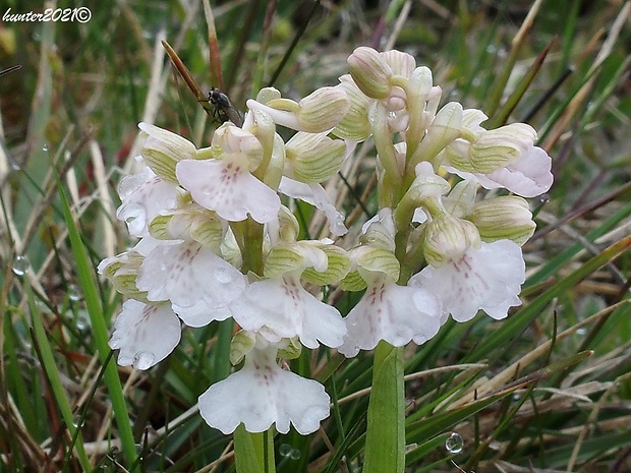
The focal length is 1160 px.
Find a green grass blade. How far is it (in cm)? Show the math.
Location: (98, 328)
Edge pixels: (55, 173), (132, 462)
Size in pixels = sqrt((132 - 55)**2 + (462 - 173)**2) = 299 px
Physical size ~ 3.7 cm
Distance from the camera = focal length * physical size / size in pixels = 1160 * 3.7 / 299 = 14.4 cm
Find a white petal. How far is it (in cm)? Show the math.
Location: (265, 399)
Edge pixels: (199, 397), (329, 400)
Size in pixels = sqrt((329 - 199)**2 + (400 - 397)**2) = 130 px
Physical size ~ 1.4 cm
Distance from the camera = focal length * physical size / size in pixels = 1160 * 1.4 / 130 = 12.5 cm
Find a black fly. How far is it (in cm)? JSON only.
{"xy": [224, 108], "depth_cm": 15.2}
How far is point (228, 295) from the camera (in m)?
0.120
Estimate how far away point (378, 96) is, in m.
0.131
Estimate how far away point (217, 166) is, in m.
0.122
